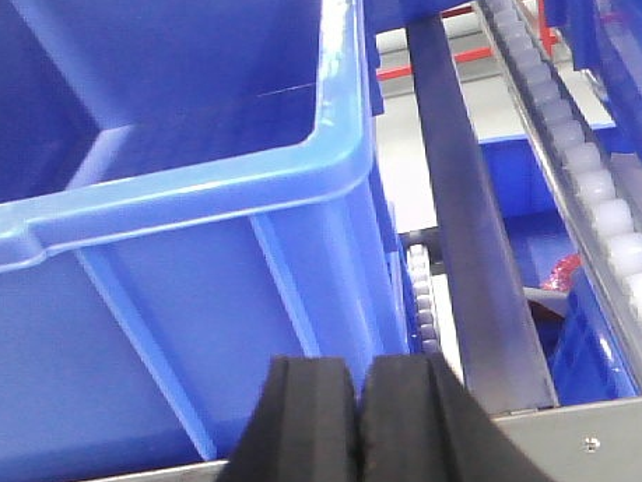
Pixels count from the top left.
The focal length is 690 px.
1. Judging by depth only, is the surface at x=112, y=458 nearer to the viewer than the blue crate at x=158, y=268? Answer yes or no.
no
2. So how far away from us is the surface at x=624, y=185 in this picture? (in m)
0.433 metres
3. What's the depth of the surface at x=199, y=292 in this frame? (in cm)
26.2 centimetres
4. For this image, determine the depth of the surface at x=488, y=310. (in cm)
35.4 centimetres
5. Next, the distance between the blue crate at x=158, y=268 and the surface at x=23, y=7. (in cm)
47.9 centimetres
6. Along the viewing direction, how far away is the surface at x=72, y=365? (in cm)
28.8 centimetres
